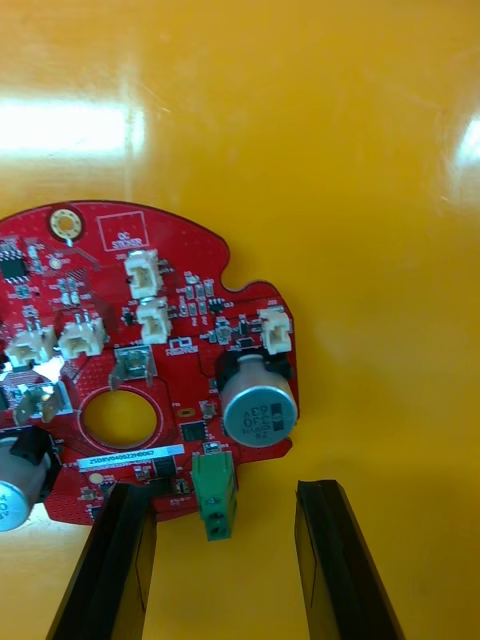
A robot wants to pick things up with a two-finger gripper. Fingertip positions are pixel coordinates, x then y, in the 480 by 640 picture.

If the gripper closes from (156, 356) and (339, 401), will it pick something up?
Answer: Yes

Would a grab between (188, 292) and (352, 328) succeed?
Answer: No

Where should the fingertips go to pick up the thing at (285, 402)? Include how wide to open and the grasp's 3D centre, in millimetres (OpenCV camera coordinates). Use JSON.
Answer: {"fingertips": [[174, 352], [331, 381]], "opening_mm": 39, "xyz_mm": [6, 14, 93]}

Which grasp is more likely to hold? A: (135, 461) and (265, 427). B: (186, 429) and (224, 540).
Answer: B

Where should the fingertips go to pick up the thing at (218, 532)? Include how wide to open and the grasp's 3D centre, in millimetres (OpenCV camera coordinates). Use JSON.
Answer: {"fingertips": [[158, 499], [274, 475]], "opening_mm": 32, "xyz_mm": [-4, 48, 107]}

